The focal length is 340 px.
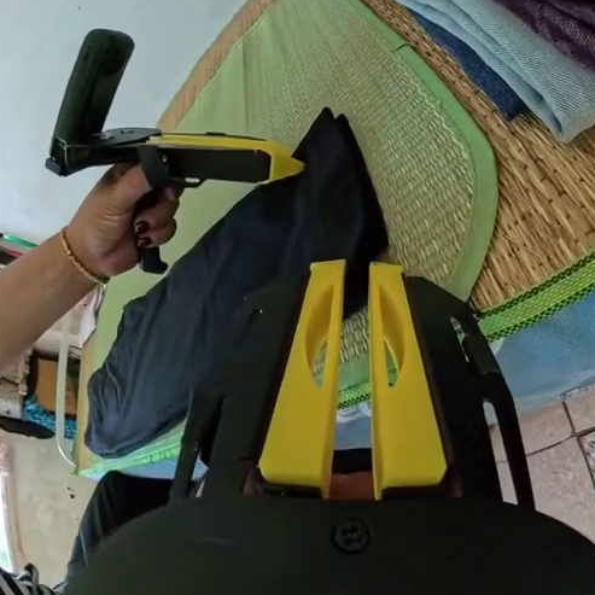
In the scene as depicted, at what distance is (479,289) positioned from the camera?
0.503 feet

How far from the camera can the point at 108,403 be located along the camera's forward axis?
27.61 inches

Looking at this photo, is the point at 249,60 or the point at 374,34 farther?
the point at 249,60

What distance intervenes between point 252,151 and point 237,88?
413 millimetres

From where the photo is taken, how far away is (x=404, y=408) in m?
0.071

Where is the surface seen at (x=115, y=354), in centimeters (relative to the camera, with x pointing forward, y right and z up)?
(71.3, -41.5, -12.9)

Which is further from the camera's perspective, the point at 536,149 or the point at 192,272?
the point at 192,272

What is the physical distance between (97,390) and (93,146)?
2.558 ft

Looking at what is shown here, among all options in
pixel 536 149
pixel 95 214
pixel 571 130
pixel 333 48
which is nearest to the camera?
pixel 571 130

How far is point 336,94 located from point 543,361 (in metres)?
0.306

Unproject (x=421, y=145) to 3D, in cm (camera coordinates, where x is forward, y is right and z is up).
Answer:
(20.5, 8.2, 10.4)

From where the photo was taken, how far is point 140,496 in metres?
0.599

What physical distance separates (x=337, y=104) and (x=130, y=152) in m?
0.199

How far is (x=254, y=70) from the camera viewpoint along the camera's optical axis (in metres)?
0.510

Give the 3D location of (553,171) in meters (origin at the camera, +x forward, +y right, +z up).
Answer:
(0.130, 0.126, 0.063)

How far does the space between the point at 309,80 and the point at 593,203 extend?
360 mm

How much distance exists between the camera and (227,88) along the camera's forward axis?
58.7cm

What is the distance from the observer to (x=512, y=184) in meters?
0.148

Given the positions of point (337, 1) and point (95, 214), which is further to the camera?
point (337, 1)

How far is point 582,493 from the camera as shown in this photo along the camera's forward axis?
45.6 centimetres

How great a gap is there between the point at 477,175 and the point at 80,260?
311 millimetres

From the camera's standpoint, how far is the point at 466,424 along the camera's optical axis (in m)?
0.064

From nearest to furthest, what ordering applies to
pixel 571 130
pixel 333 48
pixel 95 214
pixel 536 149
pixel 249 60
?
pixel 571 130
pixel 536 149
pixel 95 214
pixel 333 48
pixel 249 60
